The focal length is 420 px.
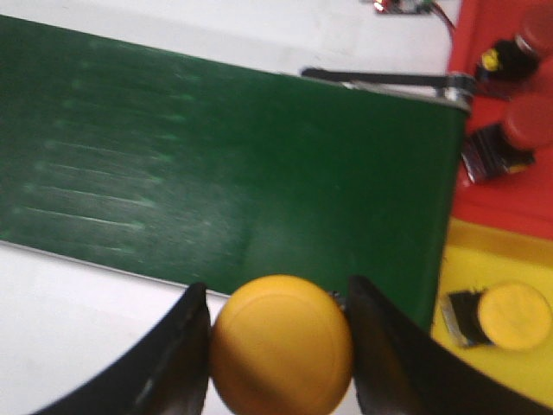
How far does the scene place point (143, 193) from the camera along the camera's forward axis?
10.18 inches

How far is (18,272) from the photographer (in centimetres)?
32.0

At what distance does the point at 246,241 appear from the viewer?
25.0 centimetres

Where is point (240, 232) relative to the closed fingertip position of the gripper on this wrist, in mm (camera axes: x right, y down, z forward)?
(-23, -11, 135)

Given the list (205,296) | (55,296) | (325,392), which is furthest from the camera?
(55,296)

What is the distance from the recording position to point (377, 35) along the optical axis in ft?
1.213

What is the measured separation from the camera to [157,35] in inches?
14.73

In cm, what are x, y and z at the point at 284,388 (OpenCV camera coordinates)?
(0.2, 4.3, 9.5)

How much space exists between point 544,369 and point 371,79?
0.748 feet

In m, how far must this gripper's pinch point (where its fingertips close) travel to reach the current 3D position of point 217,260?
0.135

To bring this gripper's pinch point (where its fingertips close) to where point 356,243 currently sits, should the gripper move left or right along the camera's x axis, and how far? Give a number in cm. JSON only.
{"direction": "right", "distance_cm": 4.5}

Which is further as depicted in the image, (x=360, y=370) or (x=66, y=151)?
(x=66, y=151)

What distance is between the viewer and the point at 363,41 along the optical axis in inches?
14.51

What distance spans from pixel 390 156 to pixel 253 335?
199 mm

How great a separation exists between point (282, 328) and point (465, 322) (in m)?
0.212

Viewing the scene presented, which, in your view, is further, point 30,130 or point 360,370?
point 30,130

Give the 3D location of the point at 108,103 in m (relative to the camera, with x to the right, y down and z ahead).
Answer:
(-0.106, -0.061, 0.275)

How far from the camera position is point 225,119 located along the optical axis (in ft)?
0.888

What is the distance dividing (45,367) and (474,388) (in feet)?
1.026

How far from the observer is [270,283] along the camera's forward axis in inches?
4.33

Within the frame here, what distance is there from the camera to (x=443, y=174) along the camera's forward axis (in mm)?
259

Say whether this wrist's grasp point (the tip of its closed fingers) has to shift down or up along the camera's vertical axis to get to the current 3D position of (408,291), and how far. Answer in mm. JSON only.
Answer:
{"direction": "down", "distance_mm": 21}

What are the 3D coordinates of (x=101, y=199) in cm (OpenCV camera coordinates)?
(-10.4, 0.1, 25.8)

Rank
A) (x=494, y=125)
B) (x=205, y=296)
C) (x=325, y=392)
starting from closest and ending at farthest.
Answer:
(x=325, y=392), (x=205, y=296), (x=494, y=125)

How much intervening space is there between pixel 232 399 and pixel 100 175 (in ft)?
0.740

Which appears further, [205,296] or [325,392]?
[205,296]

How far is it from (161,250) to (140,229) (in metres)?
0.018
